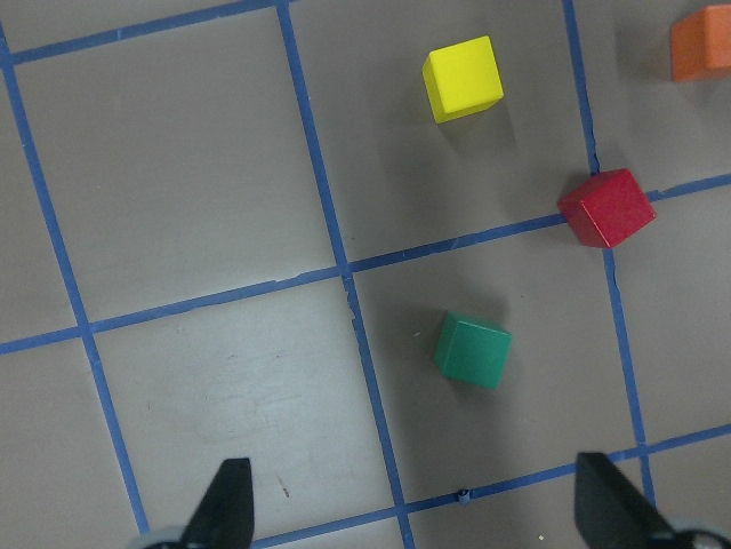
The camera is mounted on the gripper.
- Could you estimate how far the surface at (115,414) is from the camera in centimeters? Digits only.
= 48.6
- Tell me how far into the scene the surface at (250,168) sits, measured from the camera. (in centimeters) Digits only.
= 46.7
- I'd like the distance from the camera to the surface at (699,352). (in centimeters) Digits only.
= 50.4
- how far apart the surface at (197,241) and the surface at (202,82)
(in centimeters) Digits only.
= 13.7
